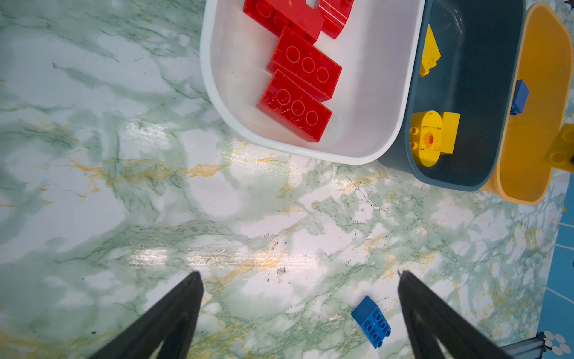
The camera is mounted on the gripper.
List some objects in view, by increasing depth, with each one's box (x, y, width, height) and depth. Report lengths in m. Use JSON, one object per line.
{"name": "red toy brick", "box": [257, 70, 75, 72], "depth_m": 0.179}
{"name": "red toy brick", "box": [267, 27, 75, 75], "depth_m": 0.186}
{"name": "white plastic bin", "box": [200, 0, 225, 165], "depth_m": 0.214}
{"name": "yellow toy brick", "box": [420, 25, 21, 52], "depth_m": 0.230}
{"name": "yellow toy brick", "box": [410, 111, 32, 56], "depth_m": 0.238}
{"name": "blue toy brick", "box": [352, 296, 39, 53], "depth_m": 0.251}
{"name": "yellow toy brick", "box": [440, 112, 20, 42], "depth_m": 0.254}
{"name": "dark blue plastic bin", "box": [378, 0, 147, 191], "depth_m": 0.274}
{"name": "blue toy brick", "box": [510, 80, 19, 36], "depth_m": 0.315}

